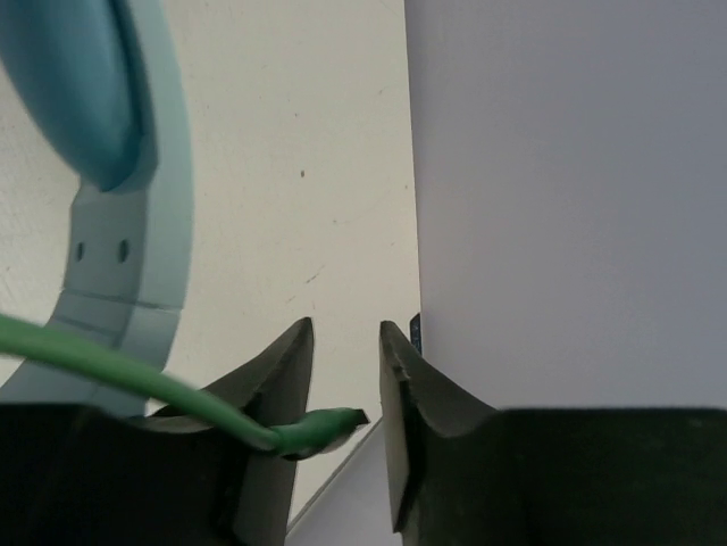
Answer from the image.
Operator: is the camera less than 0.3 metres away from the point at (316, 85)
Robot: nope
Operator: is the camera less than 1 metre away from the point at (426, 66)
Robot: yep
Operator: is the camera less than 0.95 metres away from the point at (668, 306)
Robot: yep
Operator: is the camera less than 0.09 metres away from the point at (61, 25)
Robot: yep
Operator: is the camera less than 0.2 metres away from the point at (590, 32)
Robot: nope
Operator: is the camera less than 0.13 metres away from the point at (82, 137)
Robot: yep
Operator: Distance of the point at (546, 354) from camera < 1 metre?
Robot: yep
